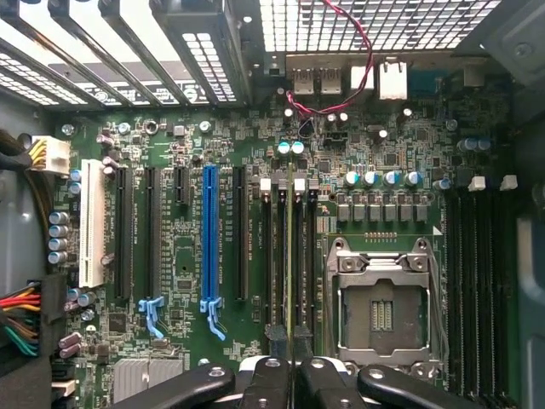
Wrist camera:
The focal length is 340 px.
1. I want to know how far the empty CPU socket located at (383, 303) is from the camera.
226 mm
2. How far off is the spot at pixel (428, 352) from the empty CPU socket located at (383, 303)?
43 mm
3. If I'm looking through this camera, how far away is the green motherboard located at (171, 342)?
232 mm
